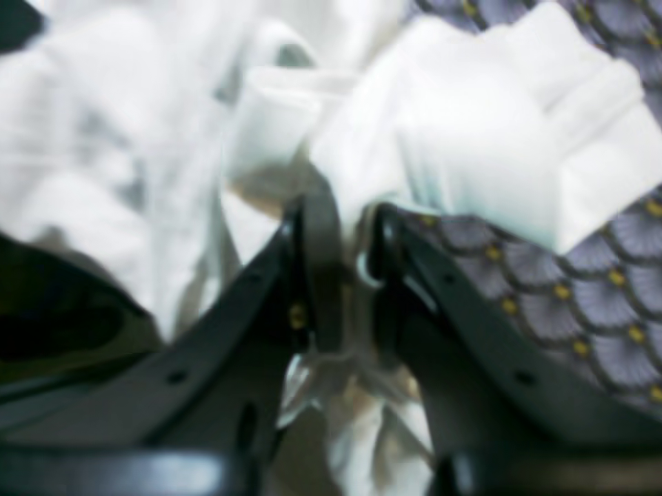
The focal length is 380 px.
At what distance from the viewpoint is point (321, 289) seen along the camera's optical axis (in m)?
0.098

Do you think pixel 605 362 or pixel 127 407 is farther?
pixel 605 362

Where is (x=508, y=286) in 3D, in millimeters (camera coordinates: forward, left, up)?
(188, -91, -20)

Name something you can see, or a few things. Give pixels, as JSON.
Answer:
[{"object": "T-shirt", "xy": [477, 138]}]

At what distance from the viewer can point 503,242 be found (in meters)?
0.191

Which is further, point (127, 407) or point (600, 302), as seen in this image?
point (600, 302)

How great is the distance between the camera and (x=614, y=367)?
0.176 metres

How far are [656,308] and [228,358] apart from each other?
0.687 feet

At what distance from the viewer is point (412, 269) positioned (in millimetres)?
88

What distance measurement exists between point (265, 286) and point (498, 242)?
0.489 ft

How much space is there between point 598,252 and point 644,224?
2.7cm

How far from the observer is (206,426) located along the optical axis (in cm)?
5.7

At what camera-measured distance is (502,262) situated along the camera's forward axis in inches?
7.48

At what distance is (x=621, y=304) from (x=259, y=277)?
0.186m

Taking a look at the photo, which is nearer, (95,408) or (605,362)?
(95,408)

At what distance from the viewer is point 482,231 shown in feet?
0.634

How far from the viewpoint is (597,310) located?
0.180 meters

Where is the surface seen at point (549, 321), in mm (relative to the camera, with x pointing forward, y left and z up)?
(183, -110, -37)
